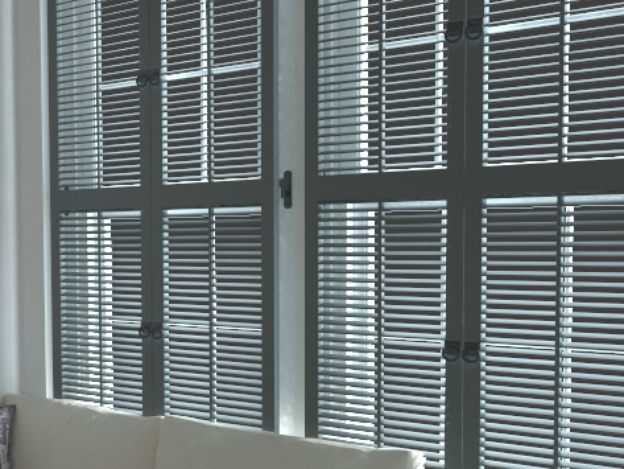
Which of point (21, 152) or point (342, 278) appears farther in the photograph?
point (21, 152)

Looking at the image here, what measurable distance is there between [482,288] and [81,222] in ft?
4.55

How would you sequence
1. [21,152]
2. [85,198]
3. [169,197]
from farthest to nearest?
[21,152], [85,198], [169,197]

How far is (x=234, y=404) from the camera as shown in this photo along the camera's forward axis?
294 cm

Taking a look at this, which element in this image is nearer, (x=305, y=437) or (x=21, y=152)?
(x=305, y=437)

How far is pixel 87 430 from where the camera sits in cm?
316

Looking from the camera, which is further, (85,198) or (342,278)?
(85,198)

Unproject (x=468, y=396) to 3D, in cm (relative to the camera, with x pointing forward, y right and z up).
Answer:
(251, 33, -35)

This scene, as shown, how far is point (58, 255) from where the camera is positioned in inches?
133

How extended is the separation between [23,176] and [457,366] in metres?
1.61

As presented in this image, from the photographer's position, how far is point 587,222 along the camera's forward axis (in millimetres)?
2366

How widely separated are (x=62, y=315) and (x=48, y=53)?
762 millimetres

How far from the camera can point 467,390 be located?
2.52 m

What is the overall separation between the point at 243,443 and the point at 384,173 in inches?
29.0

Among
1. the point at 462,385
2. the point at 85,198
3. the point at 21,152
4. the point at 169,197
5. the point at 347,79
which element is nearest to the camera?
the point at 462,385

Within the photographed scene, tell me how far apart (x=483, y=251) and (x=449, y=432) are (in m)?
0.40

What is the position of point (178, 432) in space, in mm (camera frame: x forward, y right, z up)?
(2956, -340, -506)

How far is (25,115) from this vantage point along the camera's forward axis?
138 inches

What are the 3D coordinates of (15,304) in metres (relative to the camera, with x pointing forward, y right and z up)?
(3.50, -0.90, -0.21)

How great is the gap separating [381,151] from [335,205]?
224 mm

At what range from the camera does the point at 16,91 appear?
3.51m

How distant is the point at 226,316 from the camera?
2962 mm

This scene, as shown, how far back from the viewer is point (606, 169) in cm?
233
